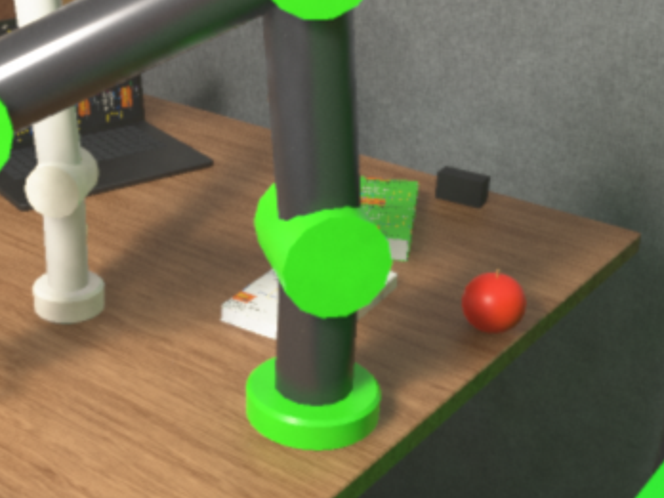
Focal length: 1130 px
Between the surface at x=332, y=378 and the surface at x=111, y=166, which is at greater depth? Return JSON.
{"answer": "surface at x=111, y=166"}
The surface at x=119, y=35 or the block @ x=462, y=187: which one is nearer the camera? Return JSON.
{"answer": "surface at x=119, y=35"}
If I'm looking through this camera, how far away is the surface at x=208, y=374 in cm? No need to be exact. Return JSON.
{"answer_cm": 121}
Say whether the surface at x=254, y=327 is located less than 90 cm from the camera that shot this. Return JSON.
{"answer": false}
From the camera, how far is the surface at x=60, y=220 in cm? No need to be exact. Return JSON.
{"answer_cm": 124}
